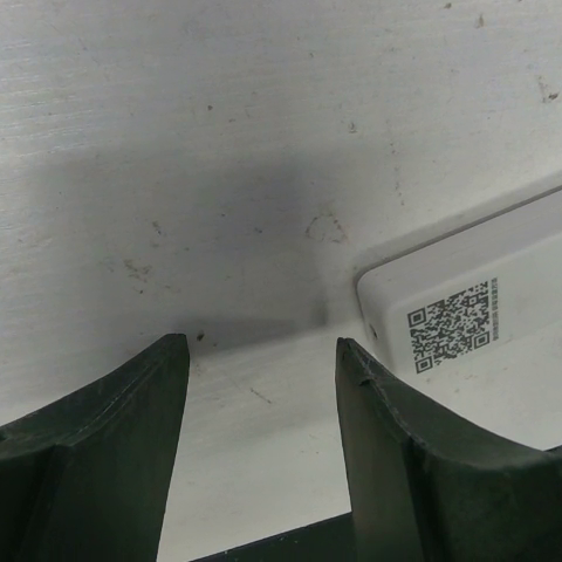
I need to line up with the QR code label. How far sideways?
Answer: Right 2.2 inches.
